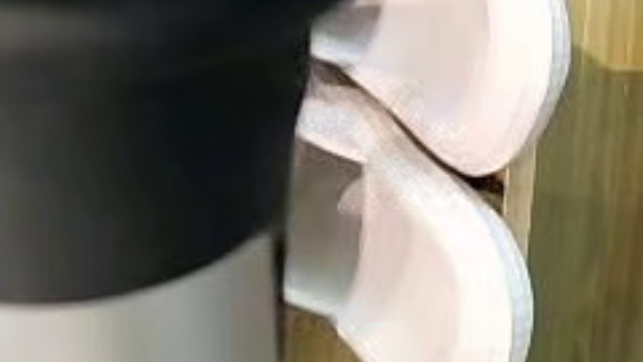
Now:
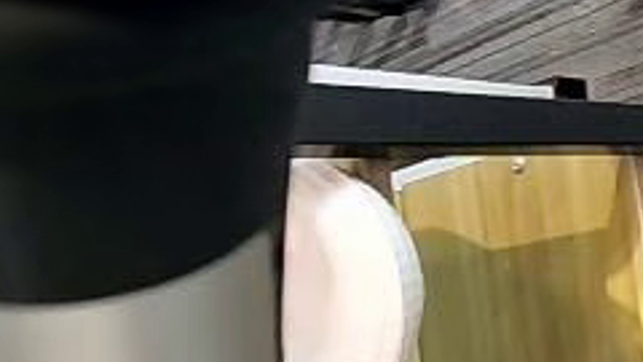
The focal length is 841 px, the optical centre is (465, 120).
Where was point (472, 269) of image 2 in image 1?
[588, 84]
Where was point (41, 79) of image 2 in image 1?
on the gripper
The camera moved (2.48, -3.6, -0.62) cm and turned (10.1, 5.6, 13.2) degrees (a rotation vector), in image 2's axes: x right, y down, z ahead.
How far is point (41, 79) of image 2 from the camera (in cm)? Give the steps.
In image 1: it moves with the camera, so can't triangulate
Estimated depth ≈ 4.8 cm
